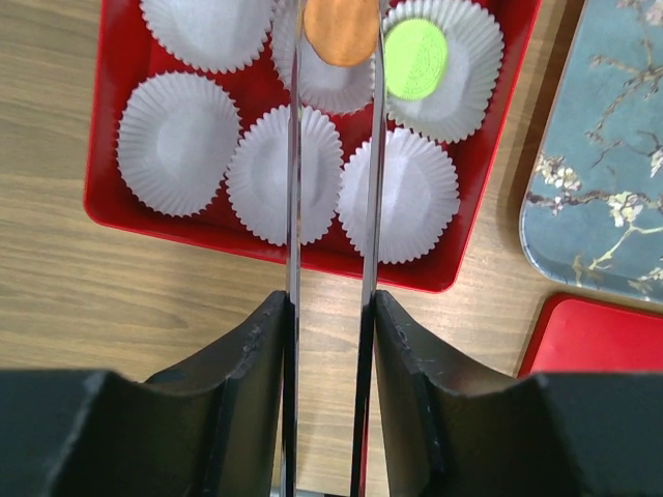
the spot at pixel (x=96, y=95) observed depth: 19.3 cm.
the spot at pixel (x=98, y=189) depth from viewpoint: 21.0 cm.
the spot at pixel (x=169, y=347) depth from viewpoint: 28.7 cm.
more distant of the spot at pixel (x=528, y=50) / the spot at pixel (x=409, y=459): The spot at pixel (x=528, y=50).
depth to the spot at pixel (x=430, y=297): 28.9 cm.
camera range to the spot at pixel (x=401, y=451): 8.6 cm.
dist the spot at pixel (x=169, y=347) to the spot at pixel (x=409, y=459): 25.1 cm.
